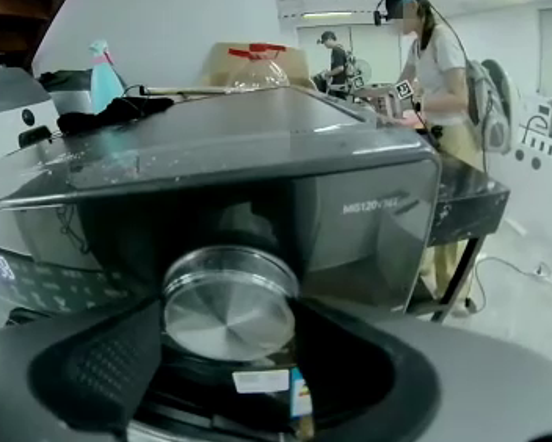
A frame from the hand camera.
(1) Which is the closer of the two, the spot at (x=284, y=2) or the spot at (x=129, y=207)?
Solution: The spot at (x=129, y=207)
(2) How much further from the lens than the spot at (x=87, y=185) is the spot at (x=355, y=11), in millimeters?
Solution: 4236 millimetres
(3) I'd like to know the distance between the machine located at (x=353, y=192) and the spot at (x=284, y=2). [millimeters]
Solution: 5830 millimetres
